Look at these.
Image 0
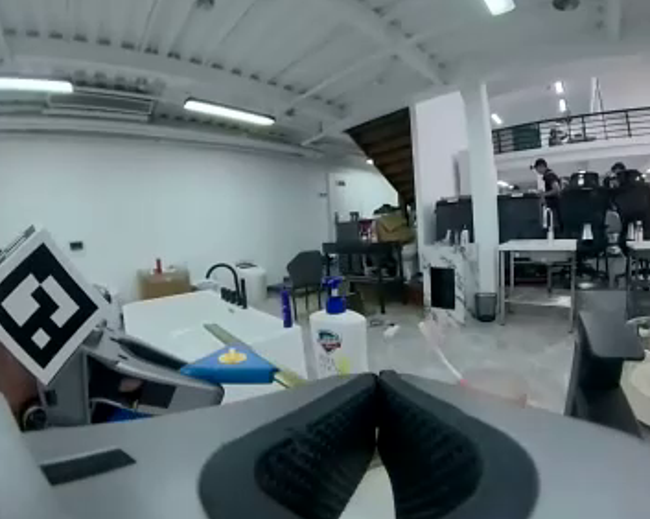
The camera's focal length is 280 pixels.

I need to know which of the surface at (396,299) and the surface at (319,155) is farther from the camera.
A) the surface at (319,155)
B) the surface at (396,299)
A)
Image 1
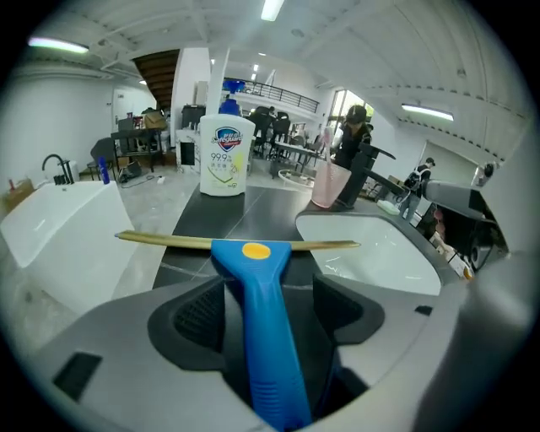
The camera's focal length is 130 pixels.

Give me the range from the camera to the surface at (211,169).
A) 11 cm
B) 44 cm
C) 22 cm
C)
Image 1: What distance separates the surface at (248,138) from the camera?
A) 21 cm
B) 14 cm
A)
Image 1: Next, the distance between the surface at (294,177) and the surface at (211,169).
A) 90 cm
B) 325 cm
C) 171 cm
C)
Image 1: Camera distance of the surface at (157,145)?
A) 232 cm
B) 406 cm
A)
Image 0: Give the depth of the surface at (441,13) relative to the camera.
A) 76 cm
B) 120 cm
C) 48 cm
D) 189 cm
D)
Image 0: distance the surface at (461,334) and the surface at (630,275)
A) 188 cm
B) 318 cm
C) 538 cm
A)
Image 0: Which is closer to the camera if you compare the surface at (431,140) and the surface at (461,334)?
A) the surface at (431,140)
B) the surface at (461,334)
B)
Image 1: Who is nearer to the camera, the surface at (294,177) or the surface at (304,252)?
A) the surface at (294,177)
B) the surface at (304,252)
B)
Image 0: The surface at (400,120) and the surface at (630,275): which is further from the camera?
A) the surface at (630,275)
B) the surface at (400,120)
B)
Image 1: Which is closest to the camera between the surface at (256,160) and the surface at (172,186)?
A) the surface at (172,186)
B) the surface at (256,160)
A)
